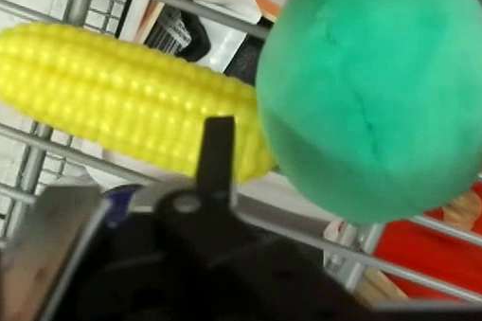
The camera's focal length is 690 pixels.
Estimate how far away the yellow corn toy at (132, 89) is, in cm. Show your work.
Physical span: about 3.3 cm
Endpoints: (111, 150), (147, 48)
Apparent span = sqrt((147 - 111)^2 + (150 - 48)^2) = 108 px
Depth = focal length * physical span / apparent span = 690 * 3.3 / 108 = 21.1 cm
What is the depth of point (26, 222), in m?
0.110
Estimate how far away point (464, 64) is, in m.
0.166
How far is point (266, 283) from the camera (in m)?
0.090
